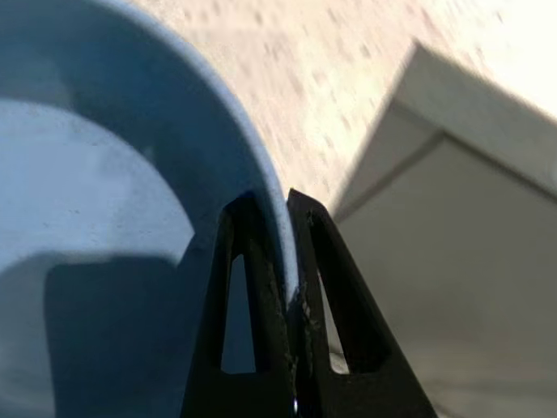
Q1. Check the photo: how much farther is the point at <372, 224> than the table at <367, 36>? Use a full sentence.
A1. Taking the table at <367, 36> as the reference, the point at <372, 224> is farther away by 6.1 inches.

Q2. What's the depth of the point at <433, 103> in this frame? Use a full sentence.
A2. Seen from the camera, the point at <433, 103> lies at a depth of 9.2 inches.

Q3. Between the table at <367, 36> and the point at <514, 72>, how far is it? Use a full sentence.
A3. Going straight from the point at <514, 72> to the table at <367, 36> covers 2.5 inches.

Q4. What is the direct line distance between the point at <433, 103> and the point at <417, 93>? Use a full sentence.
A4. distance from the point at <433, 103> to the point at <417, 93> is roughly 0.3 inches

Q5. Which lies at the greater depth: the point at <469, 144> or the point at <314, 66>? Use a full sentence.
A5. Comparing how far the point at <469, 144> and the point at <314, 66> are from the camera, the farther is the point at <469, 144>.

